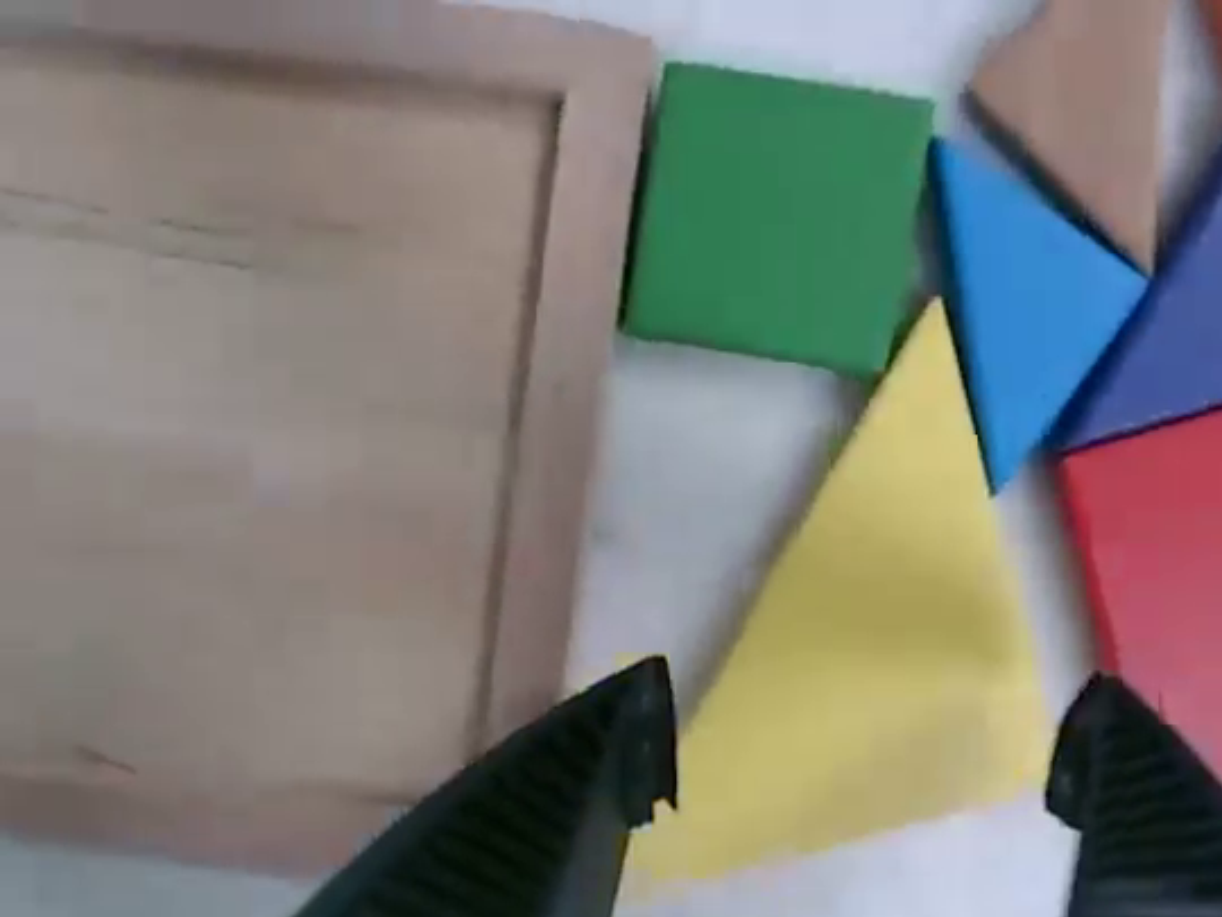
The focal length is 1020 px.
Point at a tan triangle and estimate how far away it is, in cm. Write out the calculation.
Pixel: (1069, 84)
Opposite edges: (1003, 127), (1157, 135)
Size in pixels = sqrt((1157 - 1003)**2 + (135 - 127)**2) = 154 px
Physical size ~ 2.0 cm
Depth = focal length * physical size / size in pixels = 1020 * 2.0 / 154 = 13.2 cm
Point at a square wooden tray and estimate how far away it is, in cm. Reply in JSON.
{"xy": [313, 236], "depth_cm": 14.9}
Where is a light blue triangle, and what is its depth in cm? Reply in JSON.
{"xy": [1044, 295], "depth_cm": 14.2}
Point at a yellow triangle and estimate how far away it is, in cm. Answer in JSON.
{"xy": [872, 703], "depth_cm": 15.4}
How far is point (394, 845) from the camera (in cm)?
9.5
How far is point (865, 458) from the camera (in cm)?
14.9
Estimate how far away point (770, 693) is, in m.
0.155
